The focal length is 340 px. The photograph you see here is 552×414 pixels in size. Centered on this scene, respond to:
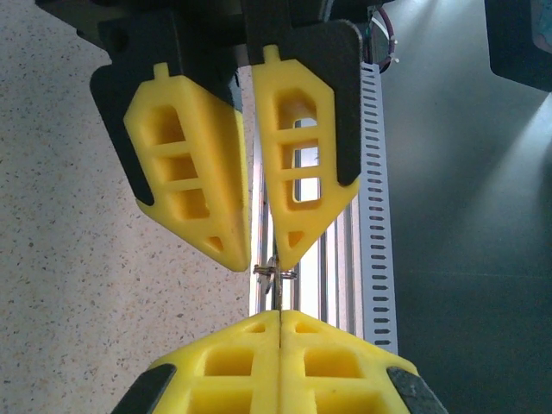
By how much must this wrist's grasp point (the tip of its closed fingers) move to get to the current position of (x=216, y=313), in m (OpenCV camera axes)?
(-0.056, 0.064, 0.216)

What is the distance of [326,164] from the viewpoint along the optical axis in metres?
0.089

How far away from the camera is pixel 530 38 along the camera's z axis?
43.6 centimetres

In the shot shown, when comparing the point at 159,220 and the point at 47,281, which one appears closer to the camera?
the point at 159,220

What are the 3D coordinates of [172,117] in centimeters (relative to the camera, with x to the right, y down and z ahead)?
(-2.9, -2.5, 9.4)

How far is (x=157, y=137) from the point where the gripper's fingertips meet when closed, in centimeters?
6.4

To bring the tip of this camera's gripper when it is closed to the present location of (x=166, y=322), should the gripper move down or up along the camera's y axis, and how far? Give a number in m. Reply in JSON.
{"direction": "down", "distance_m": 0.068}

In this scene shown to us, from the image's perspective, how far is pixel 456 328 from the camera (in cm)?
38.0

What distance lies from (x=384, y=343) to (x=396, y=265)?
8.5cm

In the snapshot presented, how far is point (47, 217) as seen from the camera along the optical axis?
0.287 meters

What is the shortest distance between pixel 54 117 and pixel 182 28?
0.291 m

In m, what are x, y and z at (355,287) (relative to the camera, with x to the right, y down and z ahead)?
(0.084, 0.086, 0.355)

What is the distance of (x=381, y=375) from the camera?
60 mm

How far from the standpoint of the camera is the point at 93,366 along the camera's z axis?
27.1 centimetres

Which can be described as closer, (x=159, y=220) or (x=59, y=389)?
(x=159, y=220)

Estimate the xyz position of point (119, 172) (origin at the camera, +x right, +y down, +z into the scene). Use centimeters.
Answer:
(-14.7, -3.2, 31.4)

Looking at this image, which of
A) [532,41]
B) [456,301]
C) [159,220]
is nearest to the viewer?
[159,220]

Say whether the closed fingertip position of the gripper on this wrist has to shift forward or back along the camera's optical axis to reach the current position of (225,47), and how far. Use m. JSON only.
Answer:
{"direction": "forward", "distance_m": 0.023}

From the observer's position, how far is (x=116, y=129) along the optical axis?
0.295ft

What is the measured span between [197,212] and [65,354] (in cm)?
24.7

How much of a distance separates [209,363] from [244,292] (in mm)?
258

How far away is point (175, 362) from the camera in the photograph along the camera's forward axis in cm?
6.4

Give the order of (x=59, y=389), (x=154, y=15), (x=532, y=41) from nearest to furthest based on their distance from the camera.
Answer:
(x=154, y=15) → (x=59, y=389) → (x=532, y=41)

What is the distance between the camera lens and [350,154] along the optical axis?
87 mm

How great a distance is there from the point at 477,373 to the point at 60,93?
0.525 m

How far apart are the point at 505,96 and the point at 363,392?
0.587m

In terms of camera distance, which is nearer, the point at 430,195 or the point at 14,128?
the point at 14,128
